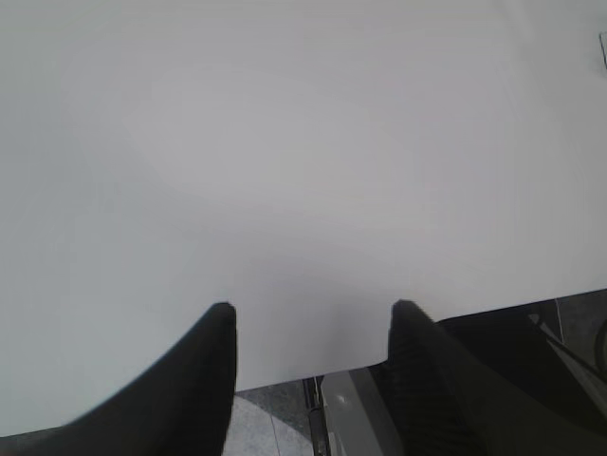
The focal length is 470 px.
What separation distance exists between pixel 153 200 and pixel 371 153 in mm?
170

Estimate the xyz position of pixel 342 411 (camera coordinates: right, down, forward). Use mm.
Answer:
(70, 353, 833)

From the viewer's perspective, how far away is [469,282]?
1.200 feet

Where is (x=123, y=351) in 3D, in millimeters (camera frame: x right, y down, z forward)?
(-135, 105, 354)

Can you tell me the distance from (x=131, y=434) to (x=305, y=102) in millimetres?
314

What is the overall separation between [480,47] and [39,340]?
1.306ft

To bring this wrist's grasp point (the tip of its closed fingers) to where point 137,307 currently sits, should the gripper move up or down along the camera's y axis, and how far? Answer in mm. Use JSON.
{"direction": "down", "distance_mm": 40}

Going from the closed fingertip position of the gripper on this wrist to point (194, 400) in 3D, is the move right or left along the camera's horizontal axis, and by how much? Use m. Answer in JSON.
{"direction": "left", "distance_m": 0.021}

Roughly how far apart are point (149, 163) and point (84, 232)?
7.0cm

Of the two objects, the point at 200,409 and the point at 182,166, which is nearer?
the point at 200,409

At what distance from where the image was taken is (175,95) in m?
0.352

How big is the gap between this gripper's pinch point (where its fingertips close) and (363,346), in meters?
0.258

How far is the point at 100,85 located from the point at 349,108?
187 millimetres

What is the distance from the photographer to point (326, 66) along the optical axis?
1.168 ft

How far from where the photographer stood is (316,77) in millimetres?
356

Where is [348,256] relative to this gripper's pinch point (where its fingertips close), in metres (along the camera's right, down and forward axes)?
(0.033, 0.003, 0.241)

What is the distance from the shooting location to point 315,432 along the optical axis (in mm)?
1075

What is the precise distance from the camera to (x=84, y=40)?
0.349 metres

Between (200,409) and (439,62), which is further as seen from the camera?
(439,62)

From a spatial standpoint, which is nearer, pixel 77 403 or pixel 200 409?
pixel 200 409

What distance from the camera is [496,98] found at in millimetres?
362

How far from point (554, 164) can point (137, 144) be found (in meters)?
0.319

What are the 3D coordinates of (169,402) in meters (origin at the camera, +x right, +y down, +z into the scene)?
(-0.021, 0.030, 0.075)

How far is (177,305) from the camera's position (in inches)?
14.01

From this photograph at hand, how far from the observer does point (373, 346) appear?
364 mm
